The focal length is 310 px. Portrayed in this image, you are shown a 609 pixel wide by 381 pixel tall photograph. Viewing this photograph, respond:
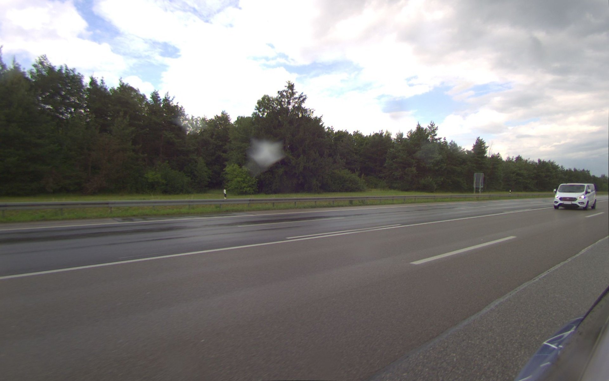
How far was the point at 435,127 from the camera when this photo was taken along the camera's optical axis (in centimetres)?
6290

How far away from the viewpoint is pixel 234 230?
35.4ft

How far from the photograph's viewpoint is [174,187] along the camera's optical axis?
33.2 metres

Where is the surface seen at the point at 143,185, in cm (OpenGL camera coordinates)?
(-1583, 15, -3170)

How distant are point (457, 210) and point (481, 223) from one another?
7653mm

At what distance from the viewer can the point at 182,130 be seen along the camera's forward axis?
43939mm

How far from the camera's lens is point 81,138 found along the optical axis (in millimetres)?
29027

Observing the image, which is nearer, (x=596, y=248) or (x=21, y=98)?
(x=596, y=248)

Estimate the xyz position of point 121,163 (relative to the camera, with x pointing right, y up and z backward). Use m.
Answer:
(-17.93, 2.26, -31.48)

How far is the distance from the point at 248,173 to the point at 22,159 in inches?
773

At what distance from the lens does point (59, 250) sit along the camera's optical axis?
23.8 ft

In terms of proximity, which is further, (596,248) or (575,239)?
(575,239)

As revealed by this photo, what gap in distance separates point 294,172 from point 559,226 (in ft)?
98.6

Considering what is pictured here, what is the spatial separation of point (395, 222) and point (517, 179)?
82934mm

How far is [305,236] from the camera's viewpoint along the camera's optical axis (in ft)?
31.6

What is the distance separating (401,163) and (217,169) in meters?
32.0

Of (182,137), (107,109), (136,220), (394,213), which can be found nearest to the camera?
(136,220)

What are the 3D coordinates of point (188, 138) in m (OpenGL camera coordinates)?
(-16.45, 6.89, -46.42)

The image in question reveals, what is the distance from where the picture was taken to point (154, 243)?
829 cm

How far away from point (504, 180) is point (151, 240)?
258 ft

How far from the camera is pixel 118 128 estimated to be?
102 feet

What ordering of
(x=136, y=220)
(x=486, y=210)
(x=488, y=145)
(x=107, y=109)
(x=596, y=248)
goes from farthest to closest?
1. (x=488, y=145)
2. (x=107, y=109)
3. (x=486, y=210)
4. (x=136, y=220)
5. (x=596, y=248)

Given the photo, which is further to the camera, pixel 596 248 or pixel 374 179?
pixel 374 179
